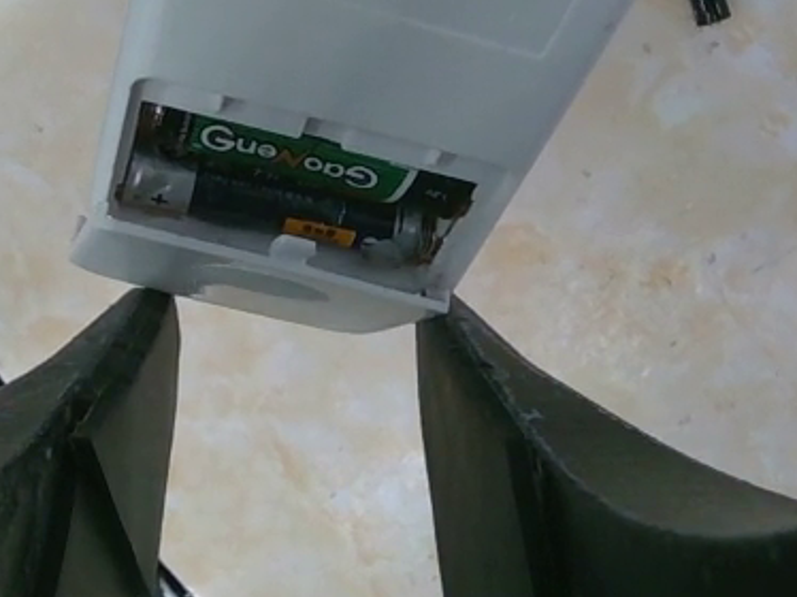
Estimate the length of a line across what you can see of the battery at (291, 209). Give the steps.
True span ~ 4.1 cm
Endpoints: (126, 175), (435, 239)
Span in pixels = sqrt((435 - 126)**2 + (239 - 175)**2) = 316 px
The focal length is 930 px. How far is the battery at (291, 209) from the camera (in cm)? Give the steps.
Depth = focal length * true span / span in pixels = 930 * 4.1 / 316 = 12.1 cm
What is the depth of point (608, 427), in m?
0.088
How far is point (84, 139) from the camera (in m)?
0.322
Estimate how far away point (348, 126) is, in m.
0.107
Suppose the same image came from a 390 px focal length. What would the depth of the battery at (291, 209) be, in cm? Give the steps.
Depth = focal length * true span / span in pixels = 390 * 4.1 / 316 = 5.1 cm
